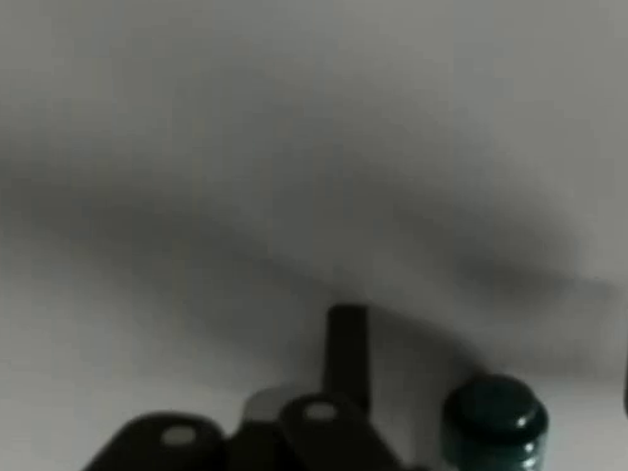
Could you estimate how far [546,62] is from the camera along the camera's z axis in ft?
0.477

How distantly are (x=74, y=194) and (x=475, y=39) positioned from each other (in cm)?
6.7

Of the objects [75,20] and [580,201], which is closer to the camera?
[75,20]

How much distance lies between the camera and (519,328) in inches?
6.70

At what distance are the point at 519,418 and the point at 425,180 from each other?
4.7cm

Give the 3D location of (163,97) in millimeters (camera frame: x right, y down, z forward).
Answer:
(-23, -21, 142)

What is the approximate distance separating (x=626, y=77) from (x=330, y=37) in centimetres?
4.9

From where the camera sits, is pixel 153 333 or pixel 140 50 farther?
pixel 153 333

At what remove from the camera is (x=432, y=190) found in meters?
0.154

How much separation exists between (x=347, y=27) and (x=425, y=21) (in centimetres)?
1.2

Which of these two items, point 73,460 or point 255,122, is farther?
point 73,460

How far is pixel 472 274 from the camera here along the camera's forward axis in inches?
6.41

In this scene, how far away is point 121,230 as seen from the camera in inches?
5.97

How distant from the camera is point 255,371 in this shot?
16.9 centimetres

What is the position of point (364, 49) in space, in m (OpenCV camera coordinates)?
(0.008, -0.028, 0.141)

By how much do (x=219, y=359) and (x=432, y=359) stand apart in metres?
0.040

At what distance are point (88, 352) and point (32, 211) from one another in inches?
1.13

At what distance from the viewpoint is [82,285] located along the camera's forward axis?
156mm

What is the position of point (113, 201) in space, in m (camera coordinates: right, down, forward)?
(-0.032, -0.005, 0.149)

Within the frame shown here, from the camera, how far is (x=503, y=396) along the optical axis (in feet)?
0.540

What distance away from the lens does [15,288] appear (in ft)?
0.509
